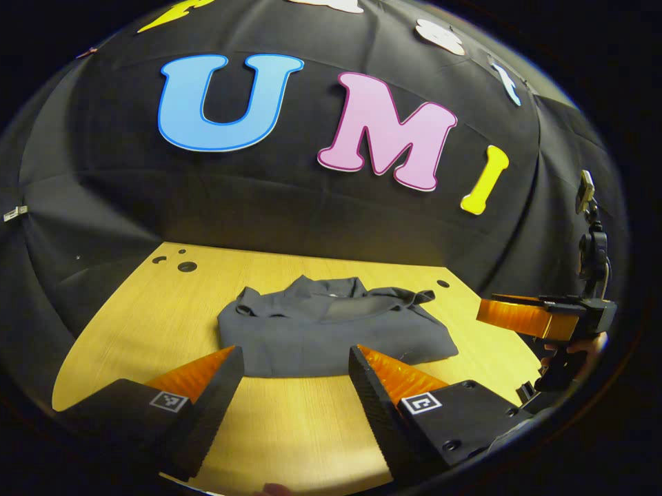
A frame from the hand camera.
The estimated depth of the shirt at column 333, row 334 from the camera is 39.9 centimeters.
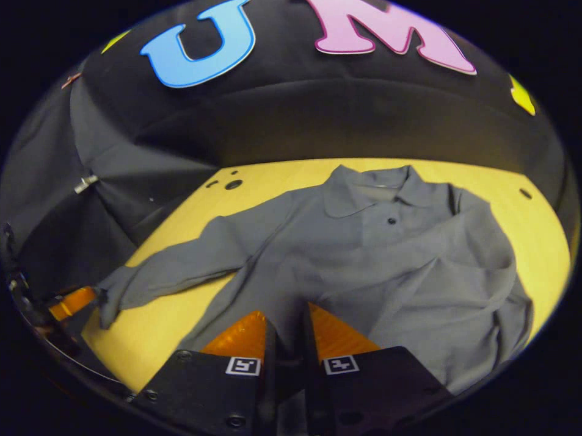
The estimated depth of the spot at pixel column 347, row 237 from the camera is 30.0 centimeters.
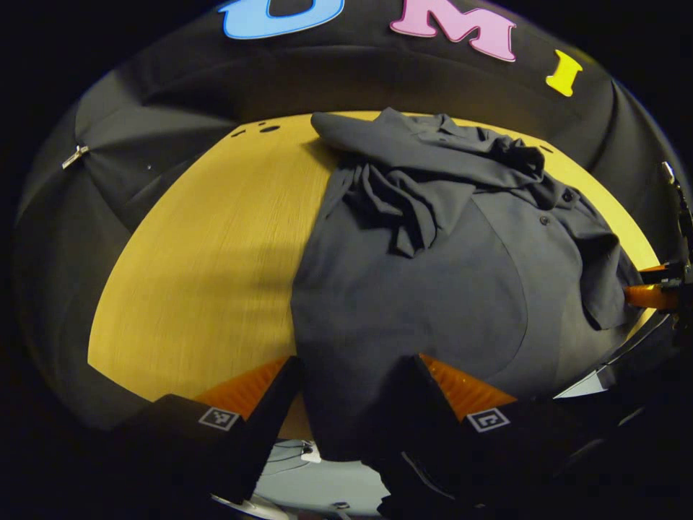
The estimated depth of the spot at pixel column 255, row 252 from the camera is 21.6 centimeters.
